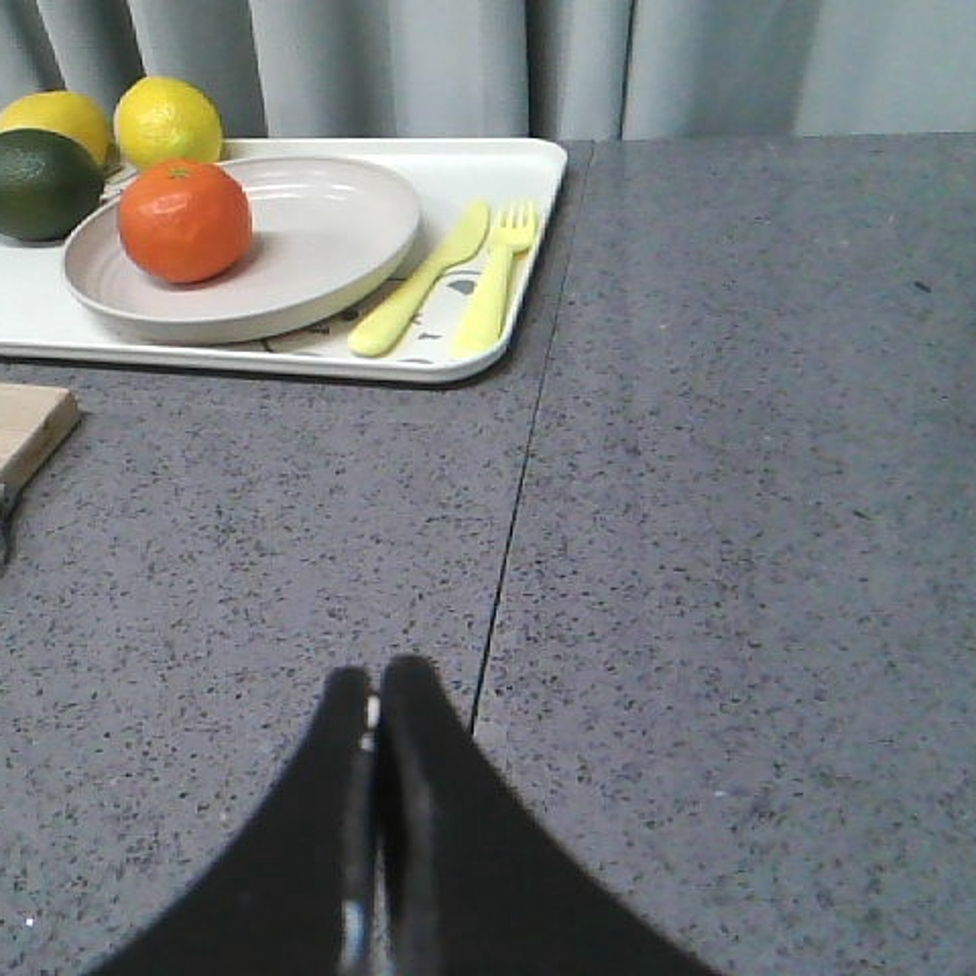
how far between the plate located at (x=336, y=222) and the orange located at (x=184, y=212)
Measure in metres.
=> Straight line: 0.108 m.
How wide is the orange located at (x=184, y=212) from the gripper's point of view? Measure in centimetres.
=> About 7.0 cm.
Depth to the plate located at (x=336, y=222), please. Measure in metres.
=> Depth: 0.598 m.
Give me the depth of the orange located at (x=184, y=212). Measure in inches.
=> The orange located at (x=184, y=212) sits about 20.6 in away.
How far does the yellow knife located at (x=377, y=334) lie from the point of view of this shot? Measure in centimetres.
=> Roughly 48.6 cm.
